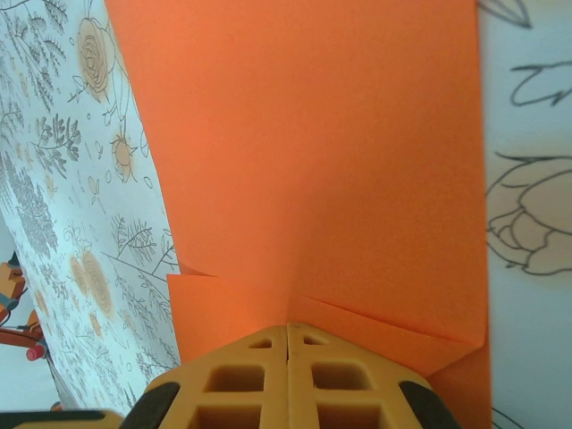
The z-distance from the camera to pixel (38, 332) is 56.9 centimeters.
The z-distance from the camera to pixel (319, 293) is 8.3 centimeters.
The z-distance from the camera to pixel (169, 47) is 9.7 centimeters.
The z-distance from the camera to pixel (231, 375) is 7.3 centimeters.
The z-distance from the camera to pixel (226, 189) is 9.7 centimeters.
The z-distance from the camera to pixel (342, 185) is 7.0 centimeters.
